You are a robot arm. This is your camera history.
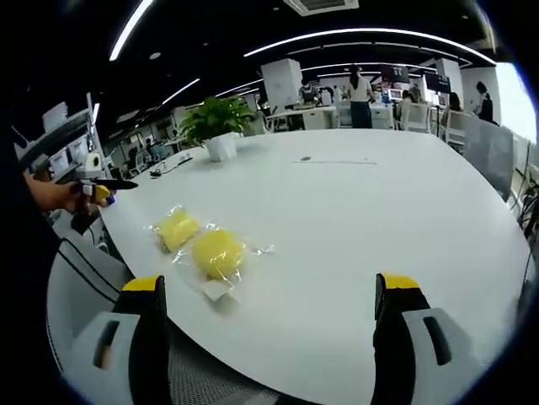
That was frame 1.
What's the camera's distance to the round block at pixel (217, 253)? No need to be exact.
~24 cm
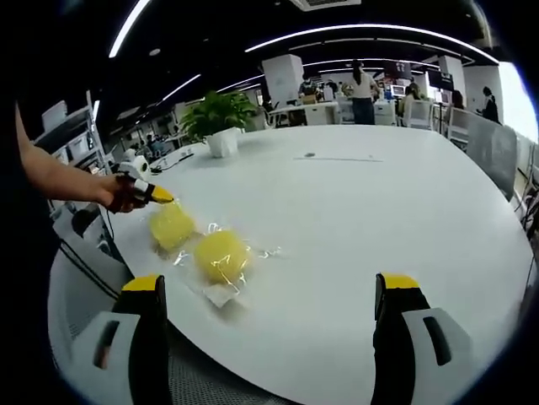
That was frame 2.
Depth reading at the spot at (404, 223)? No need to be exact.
~24 cm
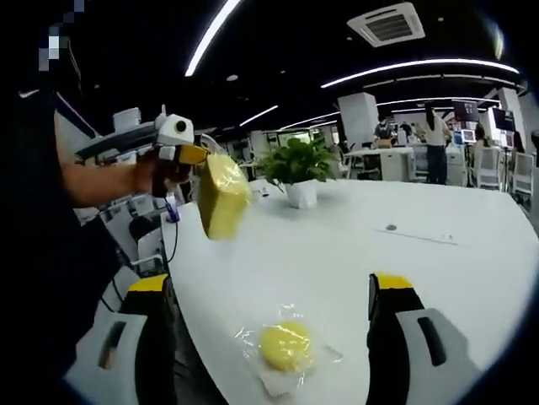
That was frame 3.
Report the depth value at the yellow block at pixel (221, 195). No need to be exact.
~17 cm
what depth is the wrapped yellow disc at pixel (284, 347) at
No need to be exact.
~18 cm
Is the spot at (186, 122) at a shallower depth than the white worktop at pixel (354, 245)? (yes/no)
yes
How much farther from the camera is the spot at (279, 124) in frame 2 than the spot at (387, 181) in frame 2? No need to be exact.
~364 cm
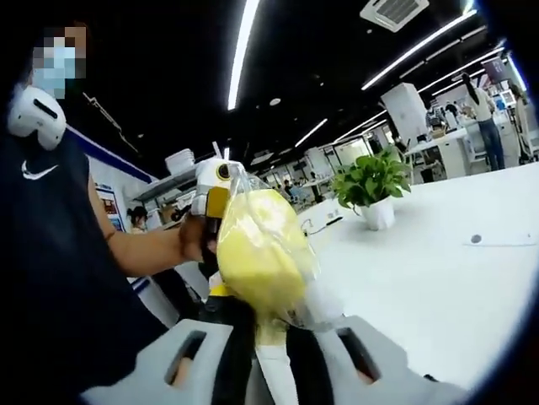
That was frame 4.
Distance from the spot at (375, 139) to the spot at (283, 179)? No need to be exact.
~350 cm
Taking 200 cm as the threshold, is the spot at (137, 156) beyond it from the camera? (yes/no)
yes
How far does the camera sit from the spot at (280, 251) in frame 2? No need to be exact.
~27 cm
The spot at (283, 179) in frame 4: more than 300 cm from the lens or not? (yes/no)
yes
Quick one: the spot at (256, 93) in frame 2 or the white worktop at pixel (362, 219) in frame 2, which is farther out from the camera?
the spot at (256, 93) in frame 2
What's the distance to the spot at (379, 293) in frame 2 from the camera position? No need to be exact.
~8 cm
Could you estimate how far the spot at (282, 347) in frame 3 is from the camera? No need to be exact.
~19 cm
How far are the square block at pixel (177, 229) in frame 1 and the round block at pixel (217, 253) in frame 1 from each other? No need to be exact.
~15 cm
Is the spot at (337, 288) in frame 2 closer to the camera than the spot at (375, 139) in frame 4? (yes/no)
yes
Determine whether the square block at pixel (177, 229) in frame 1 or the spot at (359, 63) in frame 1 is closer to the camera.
the square block at pixel (177, 229) in frame 1
